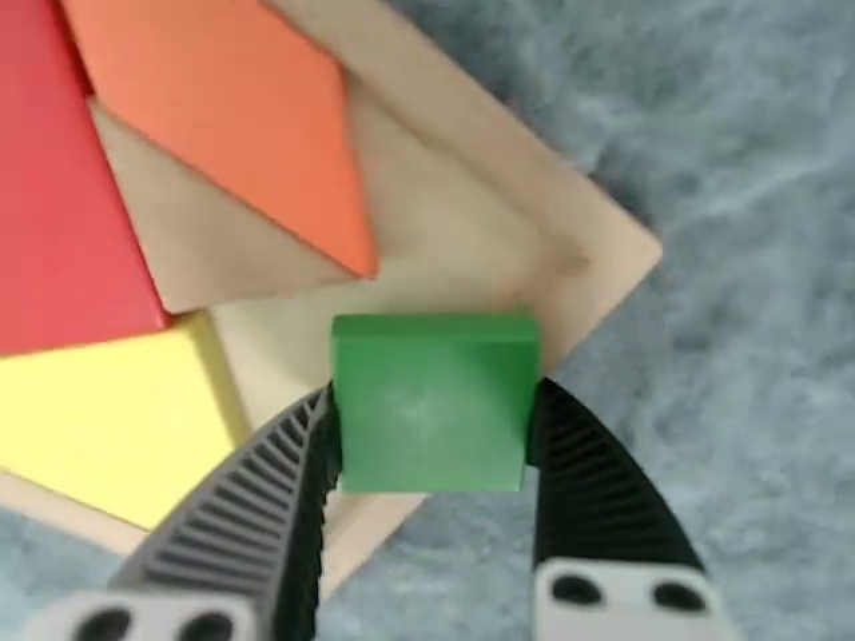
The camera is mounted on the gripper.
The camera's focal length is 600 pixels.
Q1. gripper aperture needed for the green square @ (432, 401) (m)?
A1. Roughly 0.037 m

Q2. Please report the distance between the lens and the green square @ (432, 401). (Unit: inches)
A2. Roughly 4.4 in

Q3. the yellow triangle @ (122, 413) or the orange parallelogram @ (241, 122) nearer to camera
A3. The orange parallelogram

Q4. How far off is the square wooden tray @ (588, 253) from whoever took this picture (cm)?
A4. Roughly 11.1 cm

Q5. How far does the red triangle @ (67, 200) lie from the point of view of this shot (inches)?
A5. Roughly 4.0 in

